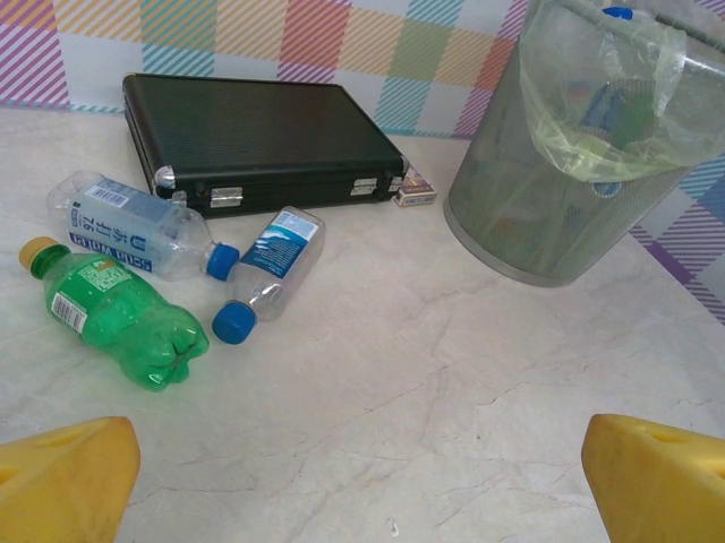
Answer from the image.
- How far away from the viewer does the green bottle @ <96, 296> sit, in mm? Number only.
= 310
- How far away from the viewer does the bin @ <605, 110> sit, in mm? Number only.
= 388
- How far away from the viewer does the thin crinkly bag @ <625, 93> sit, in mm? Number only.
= 369
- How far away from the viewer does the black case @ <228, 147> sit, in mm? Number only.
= 465
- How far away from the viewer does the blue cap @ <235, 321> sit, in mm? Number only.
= 349
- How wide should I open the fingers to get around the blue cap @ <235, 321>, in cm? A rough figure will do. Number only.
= 3
